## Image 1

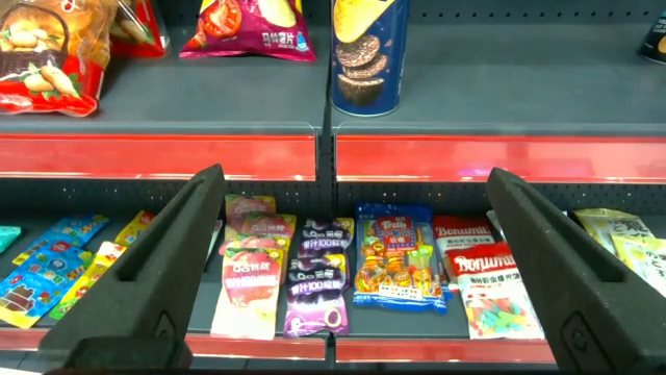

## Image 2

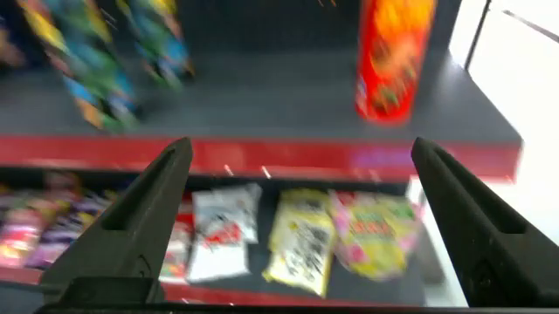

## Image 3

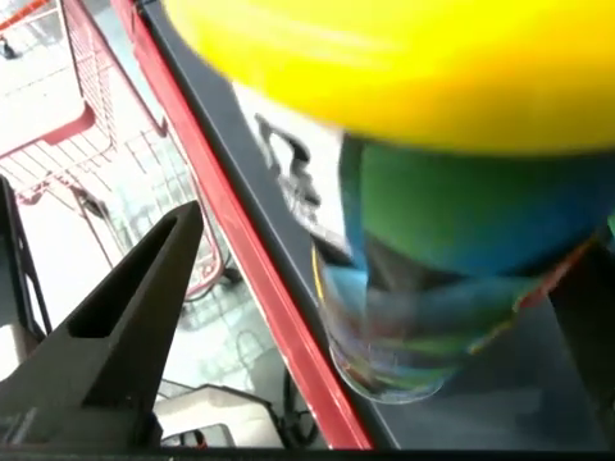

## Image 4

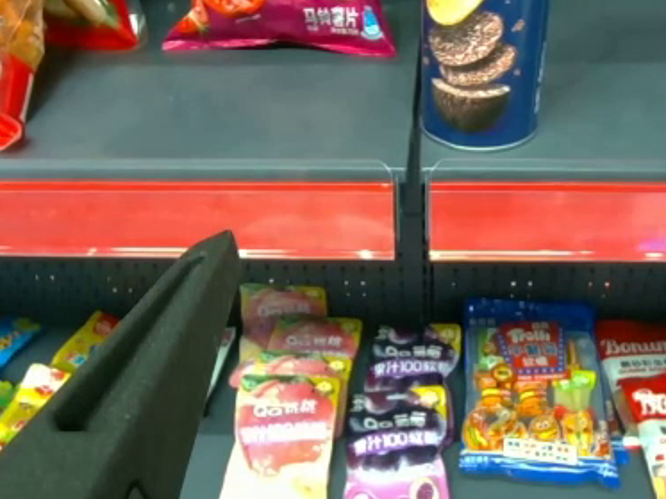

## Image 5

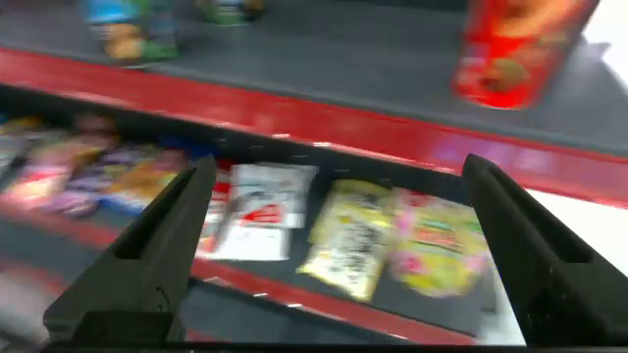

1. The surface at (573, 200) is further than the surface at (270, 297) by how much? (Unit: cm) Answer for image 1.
Approx. 17.6 cm
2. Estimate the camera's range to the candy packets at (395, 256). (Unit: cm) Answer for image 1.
Approx. 65.1 cm
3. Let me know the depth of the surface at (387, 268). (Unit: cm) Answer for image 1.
Approx. 63.3 cm
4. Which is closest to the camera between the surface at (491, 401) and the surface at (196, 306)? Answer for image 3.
The surface at (491, 401)
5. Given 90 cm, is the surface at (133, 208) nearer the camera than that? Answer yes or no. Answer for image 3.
No
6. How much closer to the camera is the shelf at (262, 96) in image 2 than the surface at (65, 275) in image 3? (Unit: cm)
82.9 cm
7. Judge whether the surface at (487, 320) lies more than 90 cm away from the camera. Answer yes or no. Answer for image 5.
No
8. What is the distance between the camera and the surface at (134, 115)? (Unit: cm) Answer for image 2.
Approx. 38.6 cm
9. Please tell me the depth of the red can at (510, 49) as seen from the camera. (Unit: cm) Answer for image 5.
Approx. 24.7 cm
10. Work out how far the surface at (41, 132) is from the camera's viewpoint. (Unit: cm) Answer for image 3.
Approx. 64.8 cm
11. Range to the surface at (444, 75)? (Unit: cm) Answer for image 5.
Approx. 32.9 cm
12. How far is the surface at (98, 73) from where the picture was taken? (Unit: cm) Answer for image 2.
Approx. 33.6 cm
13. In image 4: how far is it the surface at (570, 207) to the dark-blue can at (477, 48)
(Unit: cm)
Approx. 9.1 cm
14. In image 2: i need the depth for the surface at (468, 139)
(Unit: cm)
Approx. 30.1 cm
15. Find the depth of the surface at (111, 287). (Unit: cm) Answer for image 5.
Approx. 6.9 cm
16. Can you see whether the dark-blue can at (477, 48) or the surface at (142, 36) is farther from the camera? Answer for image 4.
The surface at (142, 36)
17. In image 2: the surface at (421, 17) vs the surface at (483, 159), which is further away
The surface at (483, 159)
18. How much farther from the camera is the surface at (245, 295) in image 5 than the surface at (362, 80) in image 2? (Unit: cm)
48.4 cm
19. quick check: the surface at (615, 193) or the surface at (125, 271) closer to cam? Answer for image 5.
The surface at (125, 271)
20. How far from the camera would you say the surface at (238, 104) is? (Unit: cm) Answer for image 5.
Approx. 31.1 cm
